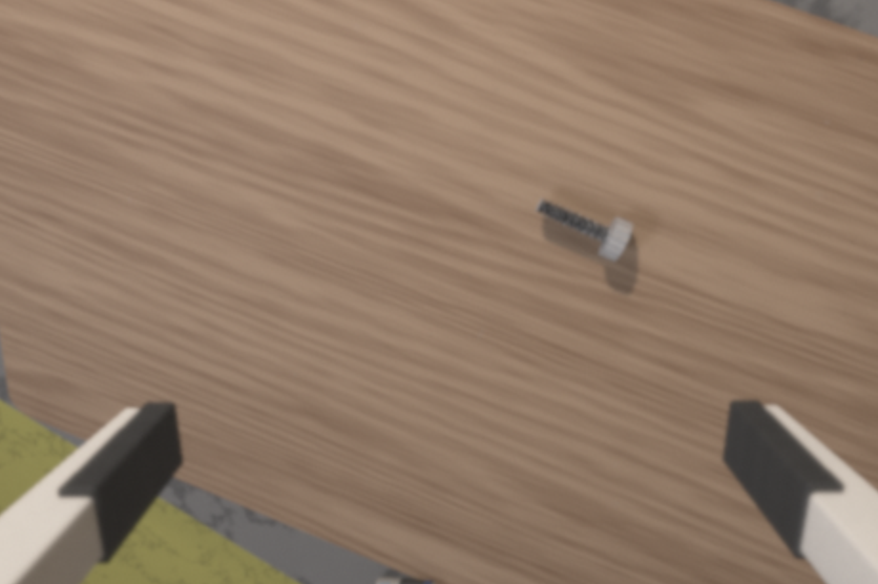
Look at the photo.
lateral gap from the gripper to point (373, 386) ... 2 in to the left
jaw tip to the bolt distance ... 7 in
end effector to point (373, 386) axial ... 10 in
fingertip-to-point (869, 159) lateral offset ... 7 in to the right
